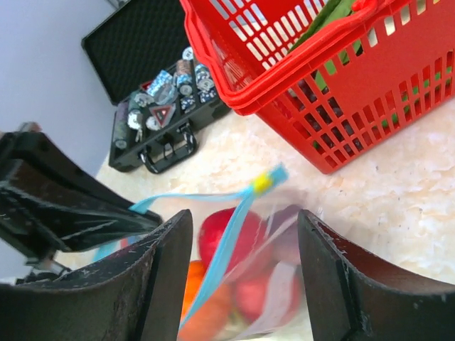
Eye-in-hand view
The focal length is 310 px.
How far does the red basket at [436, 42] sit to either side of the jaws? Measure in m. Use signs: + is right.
0.196
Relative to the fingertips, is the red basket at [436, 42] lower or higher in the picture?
higher
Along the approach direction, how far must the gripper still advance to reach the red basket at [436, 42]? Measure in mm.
228
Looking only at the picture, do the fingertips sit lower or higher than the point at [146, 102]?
lower
